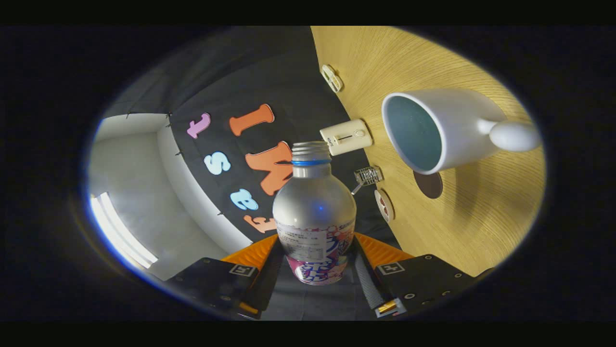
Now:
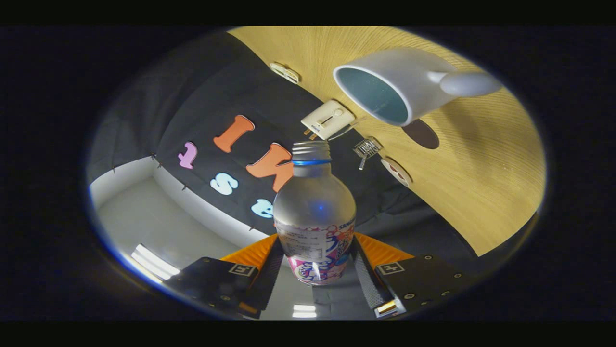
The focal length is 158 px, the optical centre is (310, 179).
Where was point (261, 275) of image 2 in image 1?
on the gripper
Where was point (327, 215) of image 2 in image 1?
moved
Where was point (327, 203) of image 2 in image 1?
moved
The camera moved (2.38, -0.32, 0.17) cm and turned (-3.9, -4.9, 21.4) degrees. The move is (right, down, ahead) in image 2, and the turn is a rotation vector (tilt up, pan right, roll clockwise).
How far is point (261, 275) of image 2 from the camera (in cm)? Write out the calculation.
In image 1: it moves with the camera, so can't triangulate
Estimated depth ≈ 7.7 cm
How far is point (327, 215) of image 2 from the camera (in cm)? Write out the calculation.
In image 1: it moved, so can't triangulate
Estimated depth ≈ 9.5 cm
